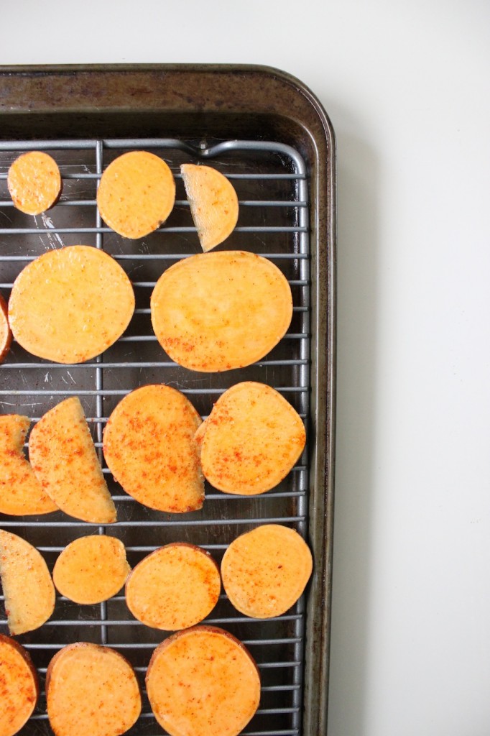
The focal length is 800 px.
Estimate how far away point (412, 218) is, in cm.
42.5
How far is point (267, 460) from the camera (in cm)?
40.6
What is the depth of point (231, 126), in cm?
41.5
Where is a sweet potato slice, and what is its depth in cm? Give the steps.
Position in the image: (220, 310)
Endpoints: (152, 325), (291, 295)
Span in pixels = √((291 - 152)² + (325 - 295)²) = 142 px
Real span ≈ 7.1 cm
Depth = focal length · real span / span in pixels = 800 · 7.1 / 142 = 40.0 cm
